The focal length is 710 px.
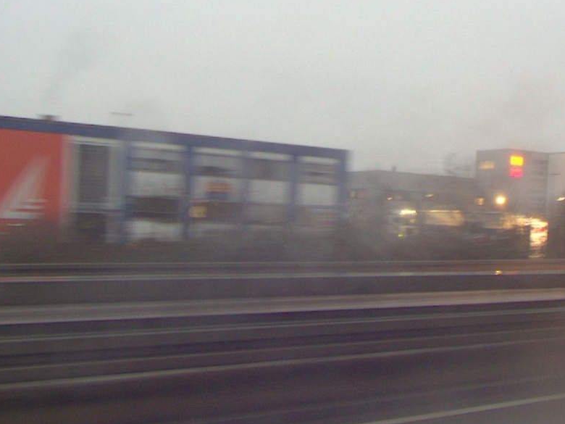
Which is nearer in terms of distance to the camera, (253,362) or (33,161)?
(253,362)

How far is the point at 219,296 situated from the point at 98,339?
1241 mm

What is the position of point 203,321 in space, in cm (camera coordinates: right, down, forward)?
(-72, 96, 649)

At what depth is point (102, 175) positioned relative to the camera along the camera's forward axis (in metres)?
44.8

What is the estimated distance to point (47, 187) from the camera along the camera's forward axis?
4337 centimetres

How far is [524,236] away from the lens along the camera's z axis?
2837cm

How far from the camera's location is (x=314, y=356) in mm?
7360

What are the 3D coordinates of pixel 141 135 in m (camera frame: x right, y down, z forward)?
(-8.97, -4.67, 45.79)

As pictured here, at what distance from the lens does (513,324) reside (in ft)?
26.2

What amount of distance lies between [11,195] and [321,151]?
21.2 metres

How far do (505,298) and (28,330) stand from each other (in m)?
5.85

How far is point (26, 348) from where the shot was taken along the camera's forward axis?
17.6ft

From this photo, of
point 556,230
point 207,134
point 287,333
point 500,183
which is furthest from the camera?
point 500,183

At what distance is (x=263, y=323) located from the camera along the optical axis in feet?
21.0

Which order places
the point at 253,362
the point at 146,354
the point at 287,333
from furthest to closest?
the point at 253,362
the point at 287,333
the point at 146,354

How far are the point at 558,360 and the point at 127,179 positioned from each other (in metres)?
40.1

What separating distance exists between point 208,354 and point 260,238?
1584 cm

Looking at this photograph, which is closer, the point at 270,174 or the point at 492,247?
the point at 492,247

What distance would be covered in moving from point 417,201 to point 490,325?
2487 inches

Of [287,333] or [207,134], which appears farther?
[207,134]

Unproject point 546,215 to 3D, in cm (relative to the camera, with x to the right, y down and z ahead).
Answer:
(1128, 15, 3021)

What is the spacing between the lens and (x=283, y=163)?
50439 millimetres

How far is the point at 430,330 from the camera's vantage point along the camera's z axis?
7287mm
